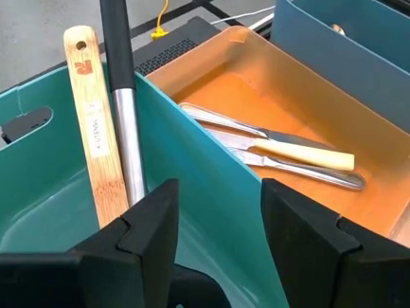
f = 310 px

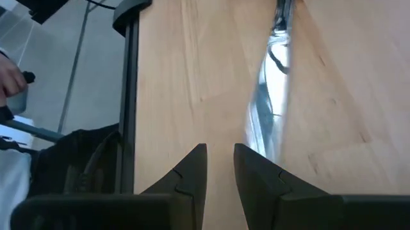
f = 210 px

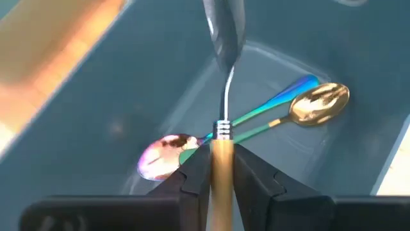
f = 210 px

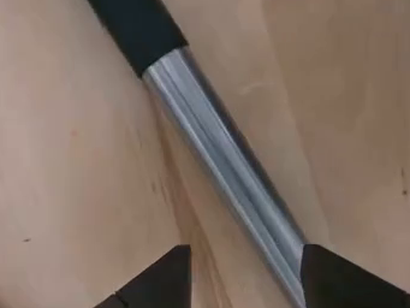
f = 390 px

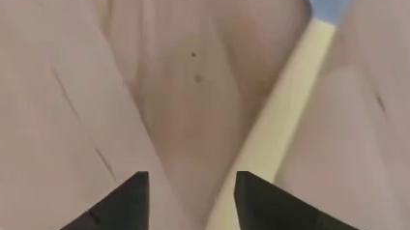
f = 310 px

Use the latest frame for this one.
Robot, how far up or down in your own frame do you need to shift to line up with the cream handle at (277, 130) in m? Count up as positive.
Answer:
0.007
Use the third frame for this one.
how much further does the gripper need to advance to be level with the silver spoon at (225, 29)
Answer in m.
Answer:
0.013
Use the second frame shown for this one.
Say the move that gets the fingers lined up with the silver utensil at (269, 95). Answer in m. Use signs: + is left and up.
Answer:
(-0.029, 0.023)
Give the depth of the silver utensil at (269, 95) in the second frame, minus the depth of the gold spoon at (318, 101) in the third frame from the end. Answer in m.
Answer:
-0.067
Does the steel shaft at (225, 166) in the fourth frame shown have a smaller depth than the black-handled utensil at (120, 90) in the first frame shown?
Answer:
Yes.
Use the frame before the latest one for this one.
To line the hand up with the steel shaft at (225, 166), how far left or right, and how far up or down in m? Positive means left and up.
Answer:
(0.007, 0.018)
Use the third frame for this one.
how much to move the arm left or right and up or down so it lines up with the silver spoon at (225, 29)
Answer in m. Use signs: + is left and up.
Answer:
(0.000, 0.060)
